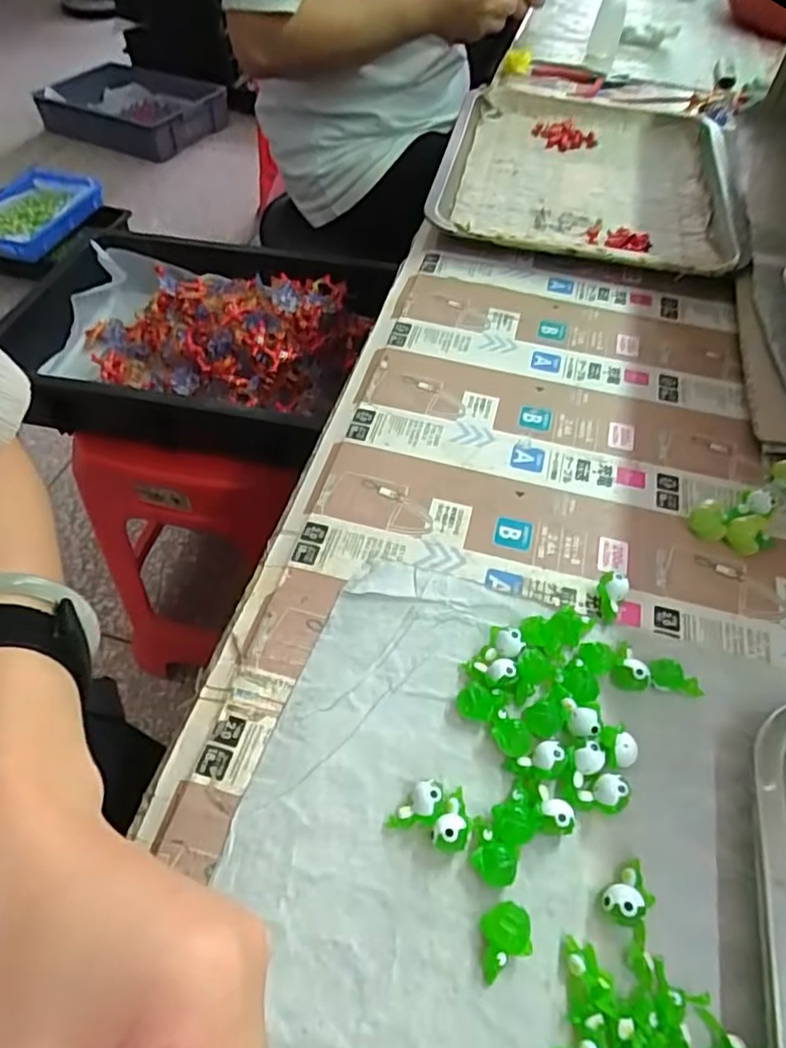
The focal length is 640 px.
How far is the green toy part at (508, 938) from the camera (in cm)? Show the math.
Opposite edges: (489, 908), (493, 982)
Actual size ≈ 2.7 cm
Size in the image = √((493 - 489)² + (982 - 908)²) = 74 px
Depth = focal length · actual size / size in the image = 640 · 2.7 / 74 = 23.4 cm
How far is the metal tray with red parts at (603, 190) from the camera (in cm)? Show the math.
Opposite edges: (426, 201), (743, 253)
Actual size ≈ 29.1 cm
Size in the image = √((743 - 426)² + (253 - 201)²) = 321 px
Depth = focal length · actual size / size in the image = 640 · 29.1 / 321 = 58.0 cm
